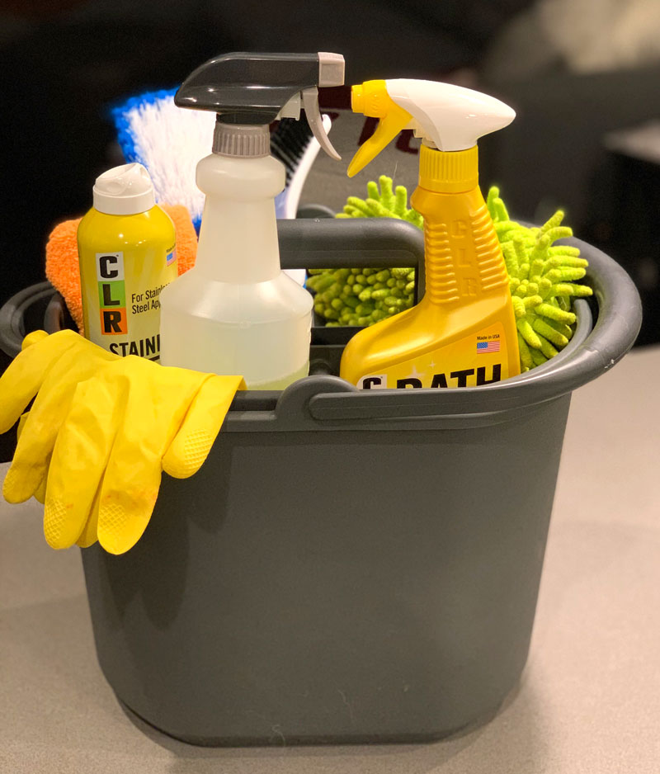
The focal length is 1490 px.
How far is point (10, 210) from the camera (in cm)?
122.5
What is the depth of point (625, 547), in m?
1.245
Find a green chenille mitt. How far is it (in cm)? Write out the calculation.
Pixel: (522, 264)
Endpoints: (312, 271), (591, 291)
Apparent span = √((591 − 312)² + (291 − 271)²) = 280 px
Actual span ≈ 18.8 cm
Distance = focal length × actual span / apparent span = 1490 × 18.8 / 280 = 100.0 cm
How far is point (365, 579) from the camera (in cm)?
94.8
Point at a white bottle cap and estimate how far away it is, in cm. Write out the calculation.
Pixel: (124, 191)
Endpoints: (94, 196), (153, 186)
Apparent span = √((153 − 94)² + (196 − 186)²) = 60 px
Actual span ≈ 3.7 cm
Distance = focal length × actual span / apparent span = 1490 × 3.7 / 60 = 91.9 cm
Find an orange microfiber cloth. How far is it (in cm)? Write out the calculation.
Pixel: (71, 268)
Endpoints: (46, 273), (195, 232)
Apparent span = √((195 − 46)² + (273 − 232)²) = 155 px
Actual span ≈ 10.4 cm
Distance = focal length × actual span / apparent span = 1490 × 10.4 / 155 = 100.0 cm
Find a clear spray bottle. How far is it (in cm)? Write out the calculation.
Pixel: (244, 224)
Endpoints: (232, 372), (261, 55)
Apparent span = √((261 − 232)² + (372 − 55)²) = 318 px
Actual span ≈ 18.9 cm
Distance = focal length × actual span / apparent span = 1490 × 18.9 / 318 = 88.6 cm
